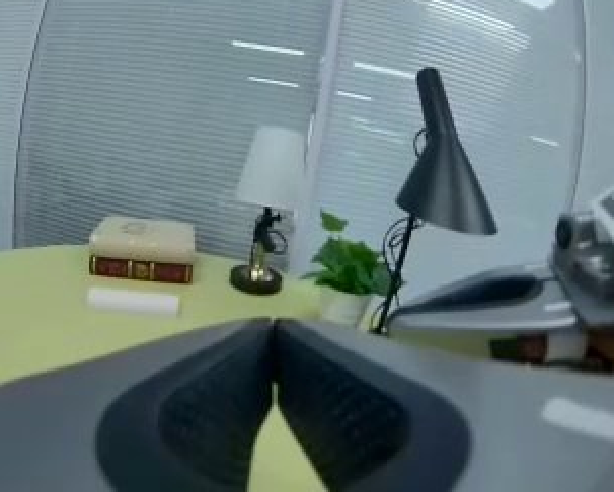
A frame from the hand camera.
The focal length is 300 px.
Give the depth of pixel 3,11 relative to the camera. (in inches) 24.3 inches.
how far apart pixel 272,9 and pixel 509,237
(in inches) 46.1 inches.
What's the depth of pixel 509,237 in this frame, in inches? 42.5 inches.
